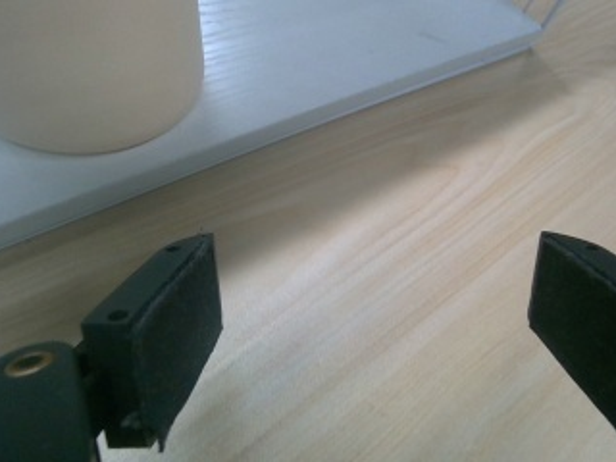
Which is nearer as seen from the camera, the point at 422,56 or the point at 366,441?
the point at 366,441

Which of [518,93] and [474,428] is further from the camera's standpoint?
[518,93]

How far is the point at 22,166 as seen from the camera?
0.15 metres

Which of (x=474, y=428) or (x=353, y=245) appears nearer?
(x=474, y=428)

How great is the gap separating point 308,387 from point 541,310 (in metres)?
0.08

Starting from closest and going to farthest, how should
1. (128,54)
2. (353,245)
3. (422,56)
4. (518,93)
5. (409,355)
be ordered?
(128,54)
(409,355)
(353,245)
(422,56)
(518,93)

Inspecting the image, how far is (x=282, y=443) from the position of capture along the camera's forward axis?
12.9 centimetres

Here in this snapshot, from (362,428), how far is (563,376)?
3.34 inches

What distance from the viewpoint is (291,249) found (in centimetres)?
16.6

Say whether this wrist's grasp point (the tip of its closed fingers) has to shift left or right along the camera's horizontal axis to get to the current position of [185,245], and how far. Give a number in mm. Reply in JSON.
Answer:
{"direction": "left", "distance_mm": 44}

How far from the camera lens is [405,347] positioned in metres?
0.15

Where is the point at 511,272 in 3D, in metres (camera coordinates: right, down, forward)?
(0.090, 0.018, 0.179)

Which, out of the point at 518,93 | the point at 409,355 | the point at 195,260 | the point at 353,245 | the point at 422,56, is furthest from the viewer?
the point at 518,93

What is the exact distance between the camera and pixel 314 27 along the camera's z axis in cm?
22.6

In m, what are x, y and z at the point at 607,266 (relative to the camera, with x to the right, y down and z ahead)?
(0.057, 0.007, 0.075)

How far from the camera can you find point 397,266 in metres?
0.17

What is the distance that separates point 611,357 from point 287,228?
121 mm

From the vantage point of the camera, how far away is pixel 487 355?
0.16m

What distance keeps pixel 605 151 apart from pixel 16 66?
0.29 metres

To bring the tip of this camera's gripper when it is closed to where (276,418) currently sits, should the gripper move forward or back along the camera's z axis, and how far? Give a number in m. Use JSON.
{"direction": "forward", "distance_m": 0.020}

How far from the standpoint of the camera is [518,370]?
0.15 metres

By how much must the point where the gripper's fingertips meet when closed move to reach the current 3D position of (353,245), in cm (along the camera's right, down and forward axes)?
(0.2, -0.2, 6.0)

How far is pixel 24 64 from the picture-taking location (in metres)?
0.12

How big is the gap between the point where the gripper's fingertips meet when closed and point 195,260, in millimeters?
47

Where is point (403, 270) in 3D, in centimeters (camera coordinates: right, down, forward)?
(3.9, 1.6, 17.0)

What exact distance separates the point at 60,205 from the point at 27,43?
0.05 m

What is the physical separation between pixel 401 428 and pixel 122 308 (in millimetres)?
105
